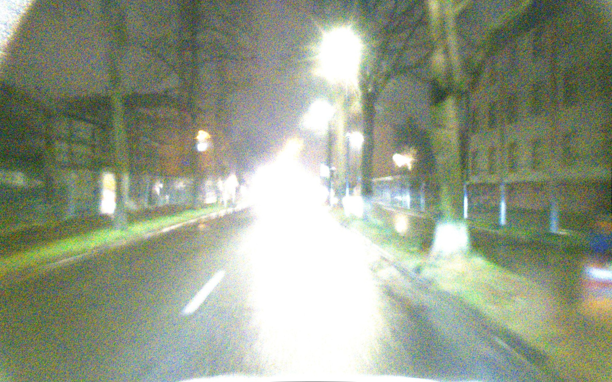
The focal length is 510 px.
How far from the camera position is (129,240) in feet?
49.9

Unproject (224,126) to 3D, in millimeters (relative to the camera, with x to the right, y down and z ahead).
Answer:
(-6226, -4248, 37129)

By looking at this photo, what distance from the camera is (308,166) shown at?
5121cm

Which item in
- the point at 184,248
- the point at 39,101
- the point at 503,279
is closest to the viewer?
the point at 503,279

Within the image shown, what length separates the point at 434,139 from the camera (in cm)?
998

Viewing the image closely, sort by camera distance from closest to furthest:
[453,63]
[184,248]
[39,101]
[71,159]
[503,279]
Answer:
[503,279] < [453,63] < [184,248] < [39,101] < [71,159]

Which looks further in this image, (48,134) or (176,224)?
(48,134)

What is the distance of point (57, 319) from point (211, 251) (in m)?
6.38

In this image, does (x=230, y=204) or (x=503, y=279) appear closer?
(x=503, y=279)

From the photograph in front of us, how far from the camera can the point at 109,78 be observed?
1577 cm

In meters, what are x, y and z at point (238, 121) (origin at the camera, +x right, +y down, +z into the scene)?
(-4.93, -4.31, 34.80)

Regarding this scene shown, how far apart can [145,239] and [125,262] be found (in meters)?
4.67

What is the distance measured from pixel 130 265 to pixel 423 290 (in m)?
6.00

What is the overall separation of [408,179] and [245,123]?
37.0ft

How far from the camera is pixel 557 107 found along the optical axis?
98.1 feet

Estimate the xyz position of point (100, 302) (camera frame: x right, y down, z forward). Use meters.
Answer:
(-2.87, 1.49, 7.03)

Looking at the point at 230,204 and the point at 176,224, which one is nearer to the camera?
the point at 176,224

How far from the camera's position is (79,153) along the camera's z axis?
4380 cm

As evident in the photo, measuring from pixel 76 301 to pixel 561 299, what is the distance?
6.43m

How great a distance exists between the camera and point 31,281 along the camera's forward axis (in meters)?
9.35

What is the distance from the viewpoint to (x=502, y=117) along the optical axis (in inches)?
1486

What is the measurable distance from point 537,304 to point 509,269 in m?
2.39

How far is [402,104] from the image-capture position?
3280cm
